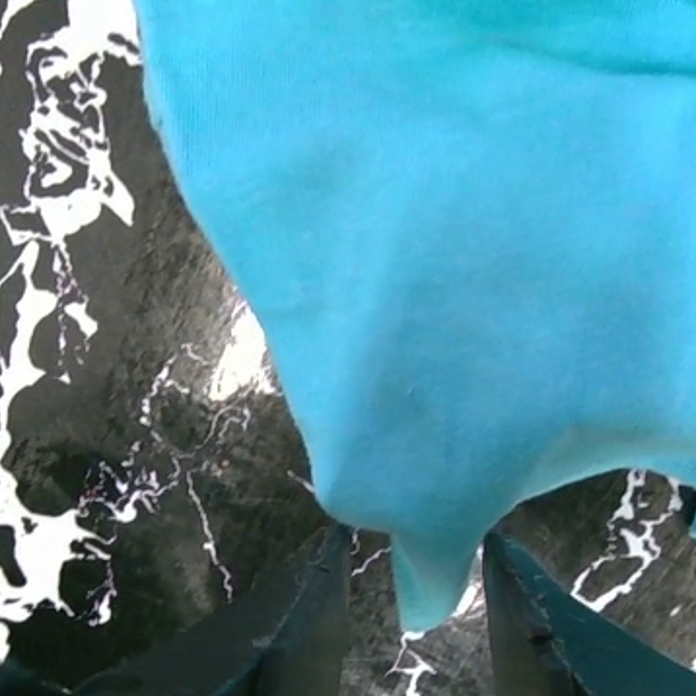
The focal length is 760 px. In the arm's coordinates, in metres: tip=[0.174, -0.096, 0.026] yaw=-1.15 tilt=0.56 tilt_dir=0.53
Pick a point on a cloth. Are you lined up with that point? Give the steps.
Cloth: at (549, 238)
Spot straight below the gripper: (415, 558)
Offset right in the image ≈ 0.020 m
Offset up in the image ≈ 0.061 m
Image right, in the arm's axes = (cos(yaw), sin(yaw)) = (cos(-1.15), sin(-1.15)) = (0.408, -0.913)
Image up, in the arm's axes = (-sin(yaw), cos(yaw)) = (0.913, 0.408)
Move = offset right * image right + offset up * image up = 0.020 * (0.408, -0.913) + 0.061 * (0.913, 0.408) = (0.064, 0.007) m
New position = tip + move = (0.174, -0.096) + (0.064, 0.007) = (0.238, -0.089) m
Distance to move = sqrt(0.064^2 + 0.007^2) = 0.064 m
Lined up (within 0.02 m)? 0.064 >= 0.02, so no
